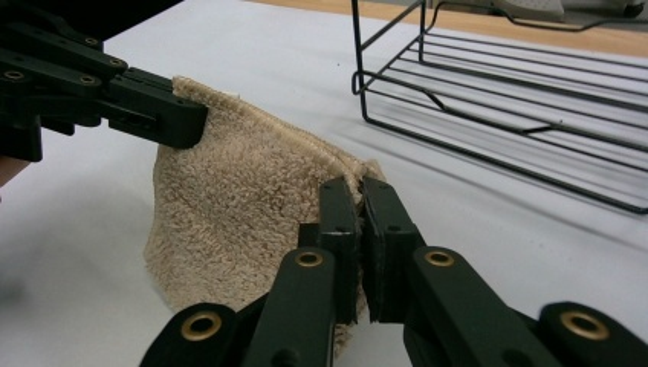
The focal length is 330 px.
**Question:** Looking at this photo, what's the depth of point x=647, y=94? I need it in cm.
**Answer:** 26.2 cm

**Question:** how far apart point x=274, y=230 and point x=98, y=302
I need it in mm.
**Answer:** 149 mm

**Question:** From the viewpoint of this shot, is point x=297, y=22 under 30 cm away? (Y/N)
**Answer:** N

